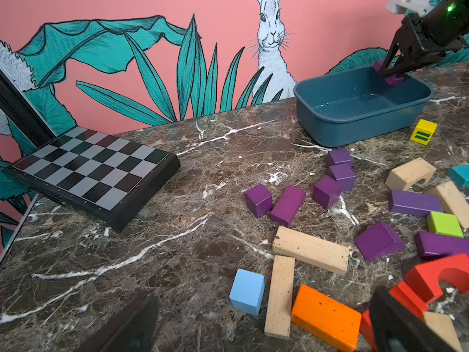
False or true: from the camera, it is false that the light blue cube @ (245, 296) is left of the orange block @ (324, 317)? Answer: false
Suppose the tan block @ (417, 170) is rotated so it points at the orange block @ (324, 317). Does it then point left or right in the camera's view? Answer: left
Switching sharp focus from the tan block @ (417, 170) to the orange block @ (324, 317), should the focus distance move nearer or farther? Answer: nearer
To drag a cursor across this photo from the light blue cube @ (245, 296) to the tan block @ (417, 170), which way would you move the mouse, left or right? Answer: right
Stretching a string straight from the camera to each, which of the light blue cube @ (245, 296) or the tan block @ (417, 170) needs more string? Answer: the tan block
Pushing a blind up over this picture from the bottom, which disappears first: the tan block @ (417, 170) or the orange block @ (324, 317)? Answer: the orange block
